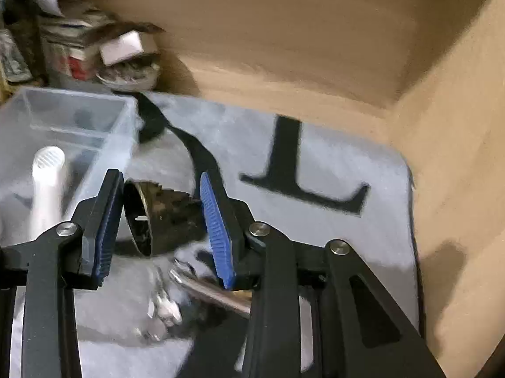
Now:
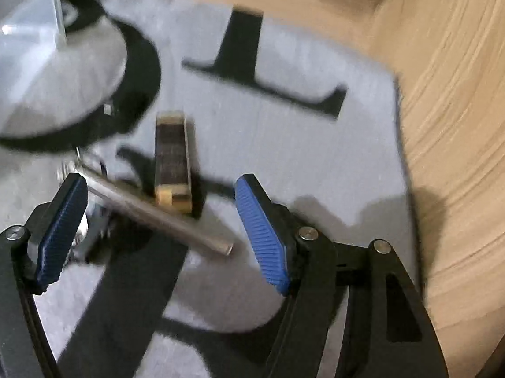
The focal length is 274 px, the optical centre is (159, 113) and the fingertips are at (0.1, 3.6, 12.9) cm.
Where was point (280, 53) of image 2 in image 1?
[316, 157]
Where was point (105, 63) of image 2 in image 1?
[176, 175]
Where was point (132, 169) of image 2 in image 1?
[209, 268]
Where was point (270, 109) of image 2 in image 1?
[309, 212]
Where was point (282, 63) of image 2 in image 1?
[318, 167]
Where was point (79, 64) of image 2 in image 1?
[153, 175]
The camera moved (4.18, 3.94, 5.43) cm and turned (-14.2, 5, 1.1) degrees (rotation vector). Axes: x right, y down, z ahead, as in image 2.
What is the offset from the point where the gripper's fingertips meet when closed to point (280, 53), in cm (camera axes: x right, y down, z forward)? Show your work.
Same point in image 1: (316, 157)
Lens distortion: too large to triangulate
Depth ≈ 25.6 cm
Right of the camera ≈ 12.3 cm
Down from the camera ≈ -6.2 cm
From the fingertips = (right, down, depth) - fingertips = (12.3, -6.2, 25.6) - (0.1, 3.6, 12.9) = (12.2, -9.8, 12.7) cm
Between the fingers? no
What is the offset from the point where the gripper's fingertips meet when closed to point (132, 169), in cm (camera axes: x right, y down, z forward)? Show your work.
Same point in image 1: (209, 268)
Lens distortion: too large to triangulate
Depth ≈ 17.1 cm
Right of the camera = (x - centre x) * depth / focal length = (132 - 159) * 17.1 / 274 = -1.7 cm
Down from the camera = (y - centre y) * depth / focal length = (169 - 113) * 17.1 / 274 = 3.5 cm
From the fingertips = (right, down, depth) - fingertips = (-1.7, 3.5, 17.1) - (0.1, 3.6, 12.9) = (-1.8, -0.1, 4.2) cm
Between the fingers? no
